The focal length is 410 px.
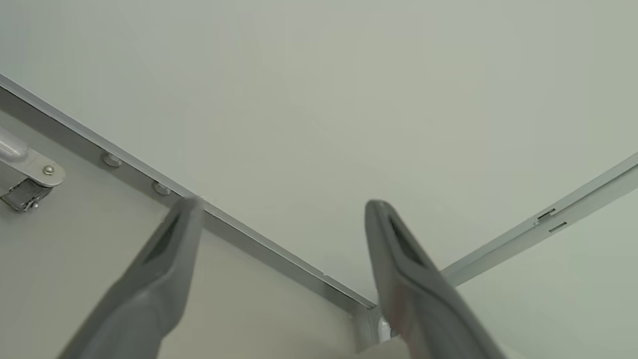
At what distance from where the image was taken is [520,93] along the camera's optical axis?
2.154ft

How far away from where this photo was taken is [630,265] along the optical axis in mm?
922

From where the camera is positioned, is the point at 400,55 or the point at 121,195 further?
the point at 121,195

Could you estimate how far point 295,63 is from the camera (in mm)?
600

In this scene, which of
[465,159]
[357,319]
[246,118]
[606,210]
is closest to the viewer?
[246,118]

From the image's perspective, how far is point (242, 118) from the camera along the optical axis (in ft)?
2.13

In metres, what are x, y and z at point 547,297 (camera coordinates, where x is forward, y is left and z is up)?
(0.977, -0.528, -0.273)

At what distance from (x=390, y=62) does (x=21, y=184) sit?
22.07 inches

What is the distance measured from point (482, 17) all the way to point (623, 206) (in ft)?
1.67

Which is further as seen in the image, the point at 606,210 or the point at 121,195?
the point at 606,210

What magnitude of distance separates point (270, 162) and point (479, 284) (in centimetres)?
56.9

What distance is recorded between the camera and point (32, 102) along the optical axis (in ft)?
1.98

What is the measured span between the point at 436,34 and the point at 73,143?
640 millimetres

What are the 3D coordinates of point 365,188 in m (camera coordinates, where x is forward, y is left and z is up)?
(0.752, -0.086, -0.015)

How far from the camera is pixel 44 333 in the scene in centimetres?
47.3

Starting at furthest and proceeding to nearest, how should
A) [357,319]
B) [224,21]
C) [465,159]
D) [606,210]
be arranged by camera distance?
[357,319]
[606,210]
[465,159]
[224,21]

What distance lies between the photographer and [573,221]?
2.742ft

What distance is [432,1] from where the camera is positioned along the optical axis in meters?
0.56

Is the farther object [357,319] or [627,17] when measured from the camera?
[357,319]

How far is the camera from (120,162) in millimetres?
736

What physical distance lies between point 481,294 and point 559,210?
26.2 cm

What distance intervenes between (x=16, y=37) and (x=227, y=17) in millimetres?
317

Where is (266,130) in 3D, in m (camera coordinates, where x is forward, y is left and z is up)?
(0.664, 0.086, 0.083)
